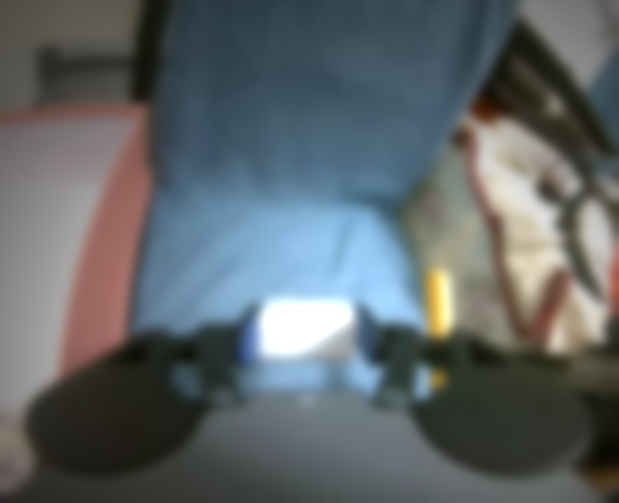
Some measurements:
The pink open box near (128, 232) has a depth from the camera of 22.2 cm.
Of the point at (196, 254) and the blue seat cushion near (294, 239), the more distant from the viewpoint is the blue seat cushion near (294, 239).
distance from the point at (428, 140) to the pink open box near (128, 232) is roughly 36.9 cm
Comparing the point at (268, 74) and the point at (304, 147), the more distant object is the point at (304, 147).
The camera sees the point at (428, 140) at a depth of 34.9 cm.
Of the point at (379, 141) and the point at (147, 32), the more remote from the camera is the point at (379, 141).
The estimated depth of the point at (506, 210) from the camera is 29.4 cm.
